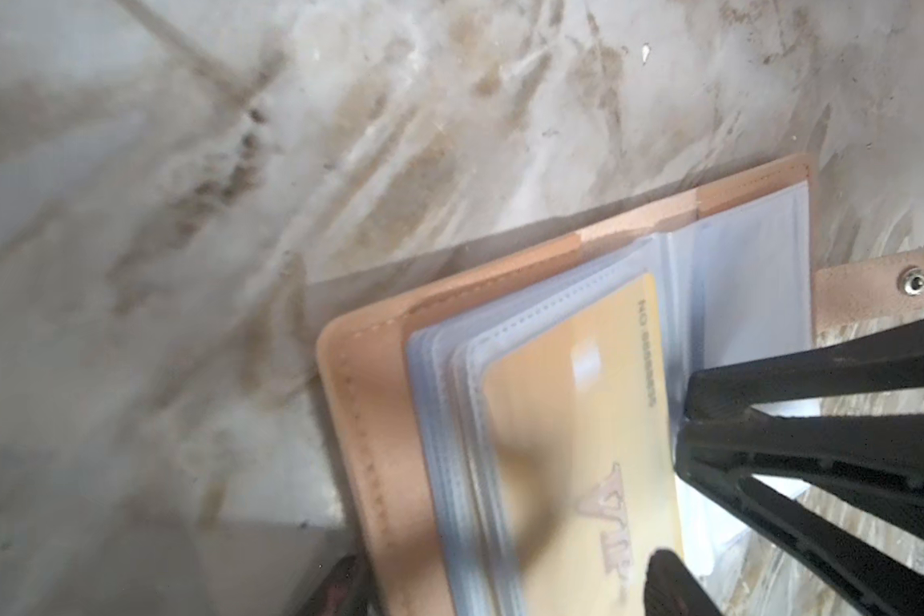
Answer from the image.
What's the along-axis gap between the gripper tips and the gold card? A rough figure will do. Close to 3 centimetres.
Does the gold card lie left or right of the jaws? Confirmed: right.
